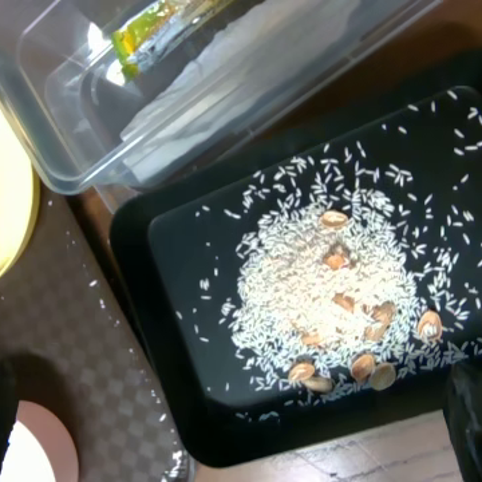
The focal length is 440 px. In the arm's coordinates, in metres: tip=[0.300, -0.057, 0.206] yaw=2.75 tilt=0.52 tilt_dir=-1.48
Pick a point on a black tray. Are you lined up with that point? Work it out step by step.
Black tray: pixel (158, 228)
Where the gripper would land: (305, 299)
Offset right in the picture ≈ -0.109 m
Offset up in the picture ≈ 0.050 m
Picture right, in the arm's axes = (cos(yaw), sin(yaw)) = (cos(2.75), sin(2.75)) = (-0.924, 0.382)
Picture up, in the arm's axes = (-sin(yaw), cos(yaw)) = (-0.382, -0.924)
Move = offset right × picture right + offset up × picture up = -0.109 × (-0.924, 0.382) + 0.050 × (-0.382, -0.924) = (0.082, -0.088) m
Goal = tip + move = (0.300, -0.057) + (0.082, -0.088) = (0.382, -0.145) m
Length of the move = √(0.082² + (-0.088)²) = 0.120 m
Lined up (within 0.02 m)? 0.120 ≥ 0.02, so no
